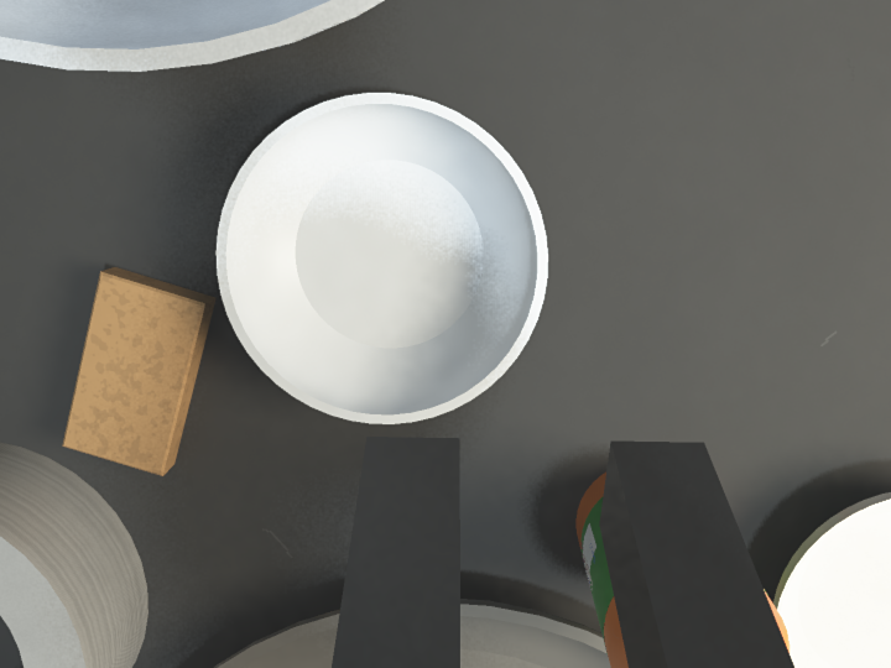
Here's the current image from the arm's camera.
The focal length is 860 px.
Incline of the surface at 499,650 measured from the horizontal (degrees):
15
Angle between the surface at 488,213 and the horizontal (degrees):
37
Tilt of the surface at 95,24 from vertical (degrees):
21
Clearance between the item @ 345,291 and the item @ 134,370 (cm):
1.3
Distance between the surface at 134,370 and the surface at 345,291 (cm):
7.2
